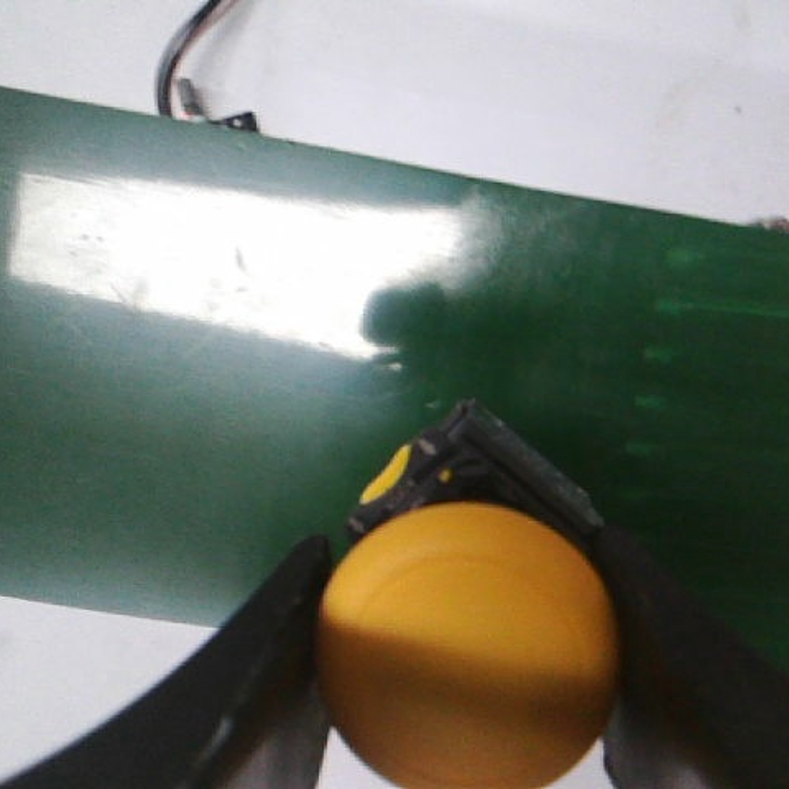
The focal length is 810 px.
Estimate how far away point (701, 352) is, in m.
0.245
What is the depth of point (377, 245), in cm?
23.9
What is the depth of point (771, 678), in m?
0.076
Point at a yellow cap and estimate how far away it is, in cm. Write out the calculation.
Location: (470, 641)
Endpoints: (318, 645), (617, 645)
Size in pixels = 617 - 318 = 299 px
Real size ≈ 3.5 cm
Distance from the camera = focal length × real size / size in pixels = 810 × 3.5 / 299 = 9.5 cm
